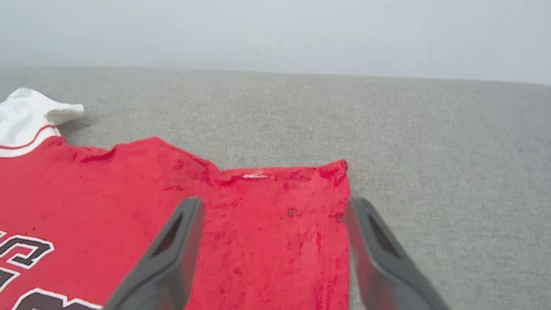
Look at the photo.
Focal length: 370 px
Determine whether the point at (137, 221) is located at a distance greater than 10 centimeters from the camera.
Yes
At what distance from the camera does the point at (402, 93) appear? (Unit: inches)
Estimated at 16.6 inches.
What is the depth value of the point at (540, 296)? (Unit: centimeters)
Estimated at 22.5 centimeters.
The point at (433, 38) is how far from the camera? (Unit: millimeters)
About 564 millimeters.
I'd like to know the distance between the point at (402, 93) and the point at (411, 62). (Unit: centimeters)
Around 20.0 centimeters, point to point.
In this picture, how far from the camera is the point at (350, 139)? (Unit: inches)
13.8 inches.
